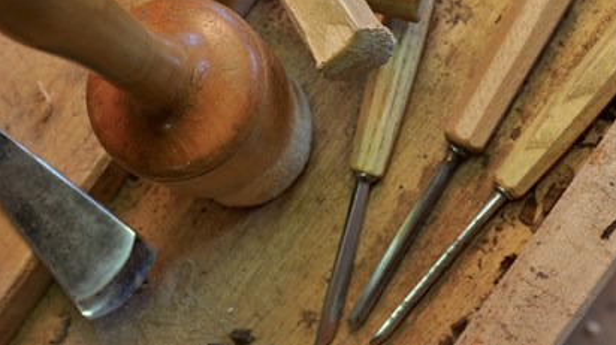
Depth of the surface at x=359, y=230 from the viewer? Maybe 72 cm.
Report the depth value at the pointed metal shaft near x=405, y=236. Its depth is about 70 cm.
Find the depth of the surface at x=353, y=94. That's 74 cm.
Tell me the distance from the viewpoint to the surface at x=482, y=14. It's about 73 cm away.
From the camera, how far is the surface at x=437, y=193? About 71 cm.
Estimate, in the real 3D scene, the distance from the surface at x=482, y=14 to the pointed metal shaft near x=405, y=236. Around 13 cm.
